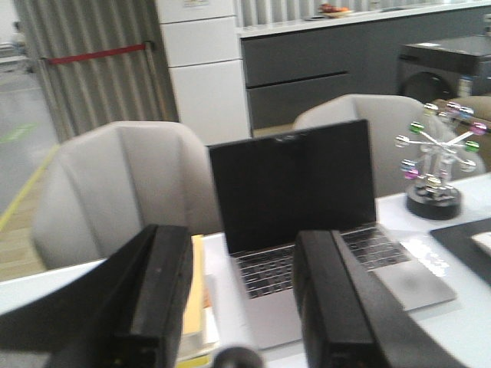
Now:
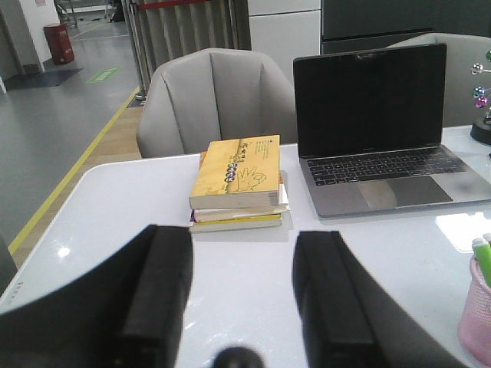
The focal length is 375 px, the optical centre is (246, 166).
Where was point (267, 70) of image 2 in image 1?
[186, 144]
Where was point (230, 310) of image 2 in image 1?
out of view
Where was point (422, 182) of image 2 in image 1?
hidden
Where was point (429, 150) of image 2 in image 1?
[367, 233]
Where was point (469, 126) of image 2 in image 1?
[402, 195]
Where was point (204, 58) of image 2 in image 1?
[112, 134]
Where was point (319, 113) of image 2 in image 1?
[245, 204]
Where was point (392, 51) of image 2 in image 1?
[313, 131]
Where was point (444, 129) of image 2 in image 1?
[377, 201]
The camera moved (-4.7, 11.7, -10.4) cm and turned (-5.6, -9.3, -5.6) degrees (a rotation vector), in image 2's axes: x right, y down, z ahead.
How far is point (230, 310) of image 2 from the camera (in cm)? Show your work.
Same point in image 1: out of view, so can't triangulate
Depth ≈ 47.9 cm
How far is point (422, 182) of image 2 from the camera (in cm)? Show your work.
Same point in image 1: hidden, so can't triangulate
Depth ≈ 67.4 cm
